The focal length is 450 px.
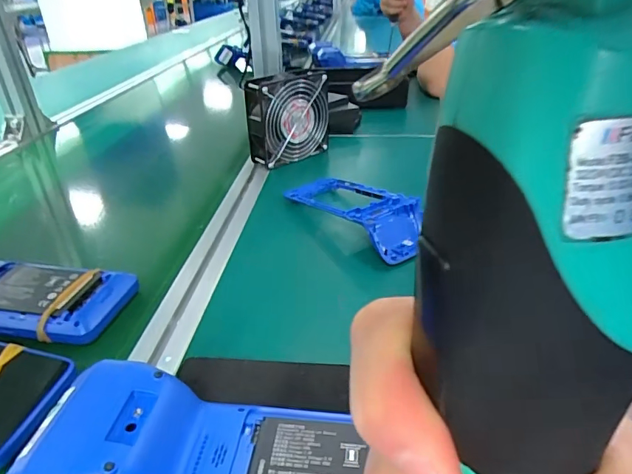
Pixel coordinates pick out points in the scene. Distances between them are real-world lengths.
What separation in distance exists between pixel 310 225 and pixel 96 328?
0.241 metres

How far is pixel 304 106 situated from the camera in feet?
2.063

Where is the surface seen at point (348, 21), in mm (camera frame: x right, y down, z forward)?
(147, -959, 2024)

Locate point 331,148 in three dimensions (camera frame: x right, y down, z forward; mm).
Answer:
(25, -136, 694)

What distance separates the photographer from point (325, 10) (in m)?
2.133

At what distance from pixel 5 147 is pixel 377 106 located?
0.659 m

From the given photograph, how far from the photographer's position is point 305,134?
2.117 feet

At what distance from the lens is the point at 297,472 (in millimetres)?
231

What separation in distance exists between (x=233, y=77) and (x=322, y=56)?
0.272 metres

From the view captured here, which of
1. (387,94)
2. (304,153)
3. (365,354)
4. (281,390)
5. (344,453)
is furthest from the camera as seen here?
(387,94)

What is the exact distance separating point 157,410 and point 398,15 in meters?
1.120

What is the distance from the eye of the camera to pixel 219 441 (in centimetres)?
24.3

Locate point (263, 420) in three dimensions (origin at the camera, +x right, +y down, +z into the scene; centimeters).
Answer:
(-3.0, 10.5, 25.8)

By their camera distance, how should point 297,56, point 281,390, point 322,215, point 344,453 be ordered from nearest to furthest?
point 344,453
point 281,390
point 322,215
point 297,56

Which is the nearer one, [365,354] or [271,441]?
[365,354]

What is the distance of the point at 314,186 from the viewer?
1.892ft

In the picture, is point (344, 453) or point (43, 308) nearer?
point (344, 453)

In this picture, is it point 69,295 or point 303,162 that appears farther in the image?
point 303,162

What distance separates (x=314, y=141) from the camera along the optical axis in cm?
66.3

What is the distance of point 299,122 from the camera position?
631mm

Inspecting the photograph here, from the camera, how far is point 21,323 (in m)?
0.361

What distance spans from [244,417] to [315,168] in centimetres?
47.3

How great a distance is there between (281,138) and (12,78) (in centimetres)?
45.8
